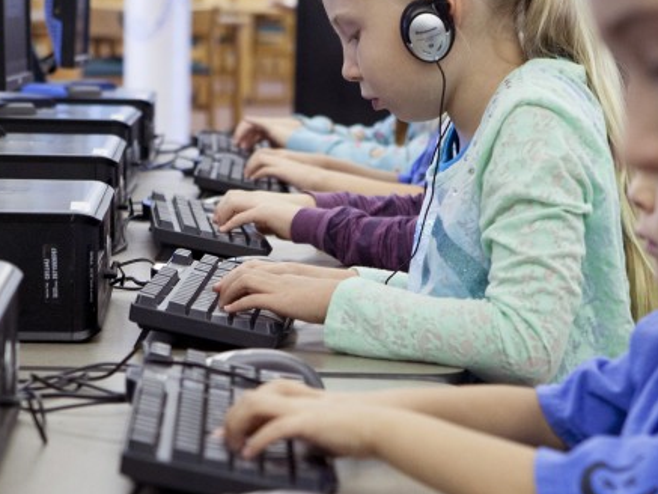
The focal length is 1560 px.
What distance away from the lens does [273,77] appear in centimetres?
1043

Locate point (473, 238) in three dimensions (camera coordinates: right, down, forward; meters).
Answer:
(0.16, -0.01, 1.74)

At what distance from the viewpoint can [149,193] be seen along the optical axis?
297cm

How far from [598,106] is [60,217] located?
602mm

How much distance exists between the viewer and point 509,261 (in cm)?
159

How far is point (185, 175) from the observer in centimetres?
342

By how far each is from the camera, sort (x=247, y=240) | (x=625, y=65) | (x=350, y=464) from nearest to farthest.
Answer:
1. (x=625, y=65)
2. (x=350, y=464)
3. (x=247, y=240)

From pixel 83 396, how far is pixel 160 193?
1.27 metres

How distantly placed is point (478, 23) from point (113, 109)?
1.58 meters

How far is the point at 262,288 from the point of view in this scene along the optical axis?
169 cm

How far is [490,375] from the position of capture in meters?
1.61

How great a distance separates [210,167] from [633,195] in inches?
72.0

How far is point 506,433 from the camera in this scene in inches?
52.7

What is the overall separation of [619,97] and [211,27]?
743 centimetres

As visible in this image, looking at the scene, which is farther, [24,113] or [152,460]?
[24,113]

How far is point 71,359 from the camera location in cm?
162

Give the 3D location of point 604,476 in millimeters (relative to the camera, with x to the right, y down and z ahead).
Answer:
(187, 156, 1062)

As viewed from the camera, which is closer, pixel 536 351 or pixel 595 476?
pixel 595 476

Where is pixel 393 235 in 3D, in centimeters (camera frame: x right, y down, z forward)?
(9, -2, 226)

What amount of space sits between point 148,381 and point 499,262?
0.47 meters

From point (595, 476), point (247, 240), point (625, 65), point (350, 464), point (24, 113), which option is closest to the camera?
point (625, 65)

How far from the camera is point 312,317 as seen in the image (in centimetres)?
167

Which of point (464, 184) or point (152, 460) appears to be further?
point (464, 184)
